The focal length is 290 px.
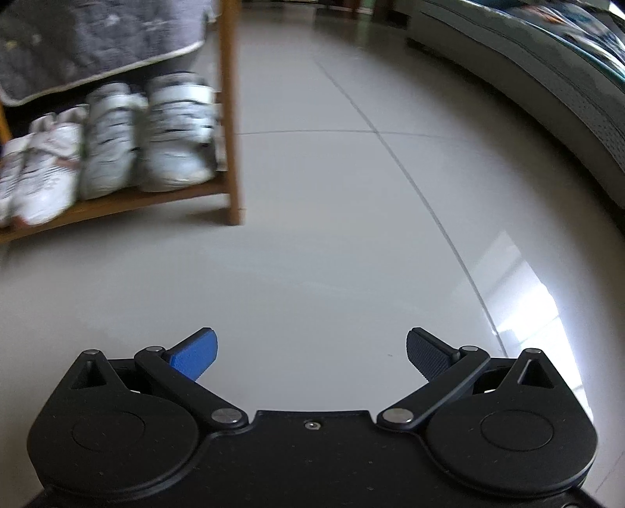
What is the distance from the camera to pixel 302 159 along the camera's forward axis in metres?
0.367

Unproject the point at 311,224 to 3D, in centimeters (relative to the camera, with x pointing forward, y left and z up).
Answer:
(28.6, 0.5, 3.3)

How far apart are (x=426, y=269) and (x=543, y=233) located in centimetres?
27.1

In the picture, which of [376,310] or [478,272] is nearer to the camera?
[376,310]

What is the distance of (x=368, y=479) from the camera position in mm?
39

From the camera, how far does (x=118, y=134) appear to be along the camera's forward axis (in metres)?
0.206

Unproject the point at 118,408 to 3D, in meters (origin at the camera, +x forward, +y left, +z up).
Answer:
(0.049, 0.046, -0.034)

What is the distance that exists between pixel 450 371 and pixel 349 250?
0.206 metres

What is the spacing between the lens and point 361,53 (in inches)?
32.12

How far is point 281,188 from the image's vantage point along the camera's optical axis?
0.318m

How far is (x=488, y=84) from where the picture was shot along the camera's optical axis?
0.916 metres

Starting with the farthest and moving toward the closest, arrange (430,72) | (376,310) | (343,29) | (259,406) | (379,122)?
(343,29) > (430,72) > (379,122) > (376,310) > (259,406)

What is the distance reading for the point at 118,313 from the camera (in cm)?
20.2

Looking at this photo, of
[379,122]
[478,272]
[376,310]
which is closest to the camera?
[376,310]

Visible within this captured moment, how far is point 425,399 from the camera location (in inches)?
2.41

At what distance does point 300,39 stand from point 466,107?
662mm

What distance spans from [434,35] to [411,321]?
4.182 ft

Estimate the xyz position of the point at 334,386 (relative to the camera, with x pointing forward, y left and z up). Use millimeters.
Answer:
(196, -13, -92)

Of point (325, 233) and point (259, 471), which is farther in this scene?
point (325, 233)

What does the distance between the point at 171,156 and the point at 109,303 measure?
136mm

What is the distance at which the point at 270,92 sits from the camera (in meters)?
0.507

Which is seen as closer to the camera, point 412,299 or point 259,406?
point 259,406

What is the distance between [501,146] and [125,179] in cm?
69.3
